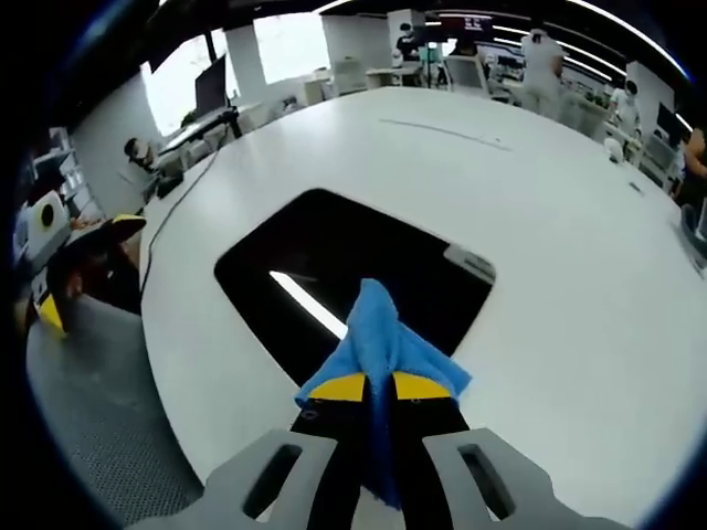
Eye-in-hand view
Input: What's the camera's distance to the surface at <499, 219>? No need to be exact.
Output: Approximately 21 centimeters.
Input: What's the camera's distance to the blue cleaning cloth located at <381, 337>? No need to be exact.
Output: Approximately 12 centimeters.
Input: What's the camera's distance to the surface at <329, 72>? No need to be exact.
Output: Approximately 281 centimeters.
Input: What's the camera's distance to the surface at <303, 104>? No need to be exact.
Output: Approximately 356 centimeters.
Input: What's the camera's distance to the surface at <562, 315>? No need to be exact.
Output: Approximately 14 centimeters.
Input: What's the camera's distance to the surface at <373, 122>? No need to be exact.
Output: Approximately 46 centimeters.
